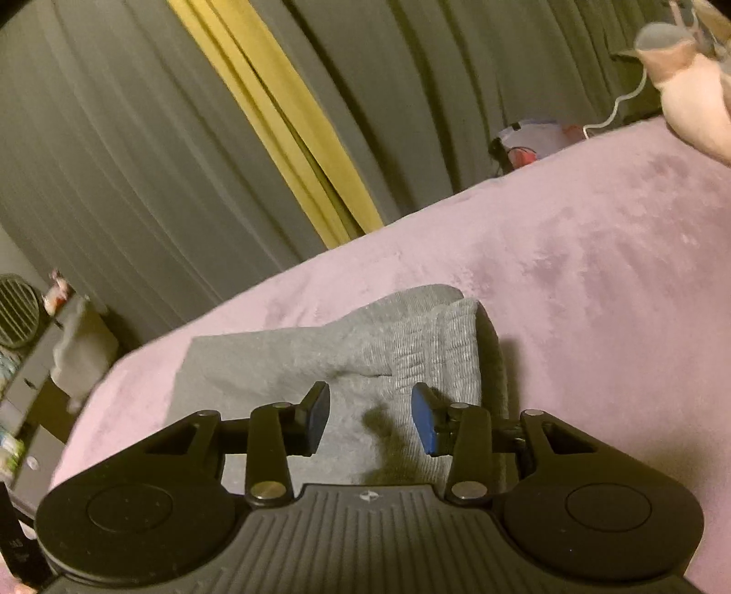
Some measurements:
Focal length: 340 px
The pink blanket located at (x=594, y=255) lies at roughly 24.6 cm from the camera.
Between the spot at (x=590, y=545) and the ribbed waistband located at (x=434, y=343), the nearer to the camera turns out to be the spot at (x=590, y=545).
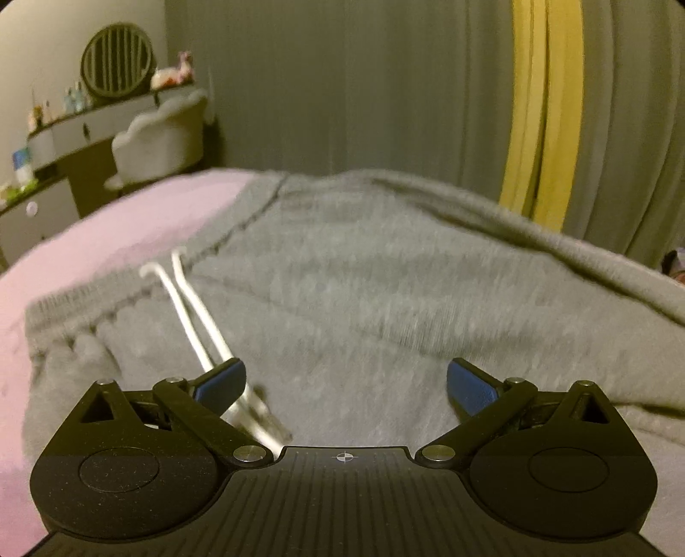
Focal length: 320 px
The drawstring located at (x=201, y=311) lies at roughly 17.9 cm from the camera.
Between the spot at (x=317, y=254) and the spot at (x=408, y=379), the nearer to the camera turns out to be the spot at (x=408, y=379).
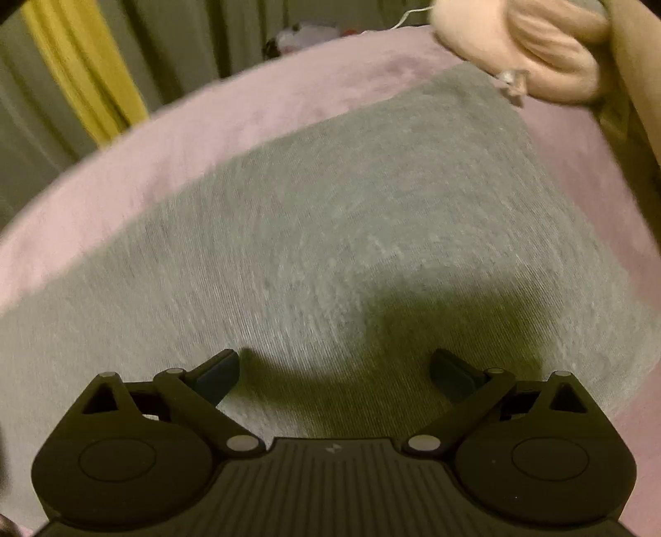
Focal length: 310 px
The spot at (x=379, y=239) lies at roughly 16.4 cm from the camera.
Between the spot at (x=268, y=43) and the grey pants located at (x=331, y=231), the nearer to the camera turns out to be the grey pants located at (x=331, y=231).
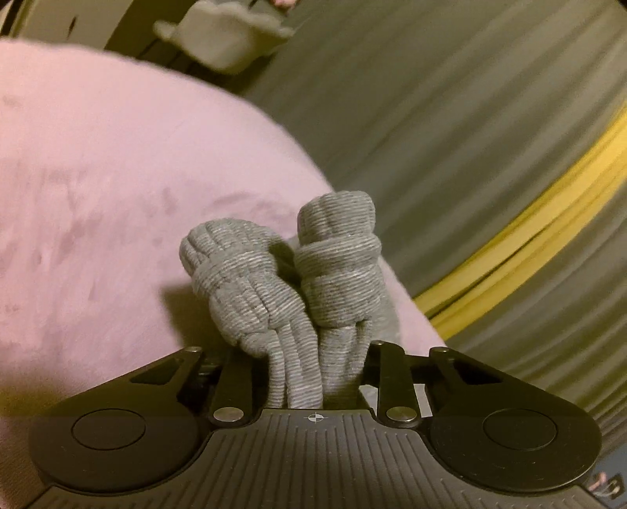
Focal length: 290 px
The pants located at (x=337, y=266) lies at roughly 9.4 cm from the camera.
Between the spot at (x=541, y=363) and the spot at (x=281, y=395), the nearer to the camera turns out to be the spot at (x=281, y=395).
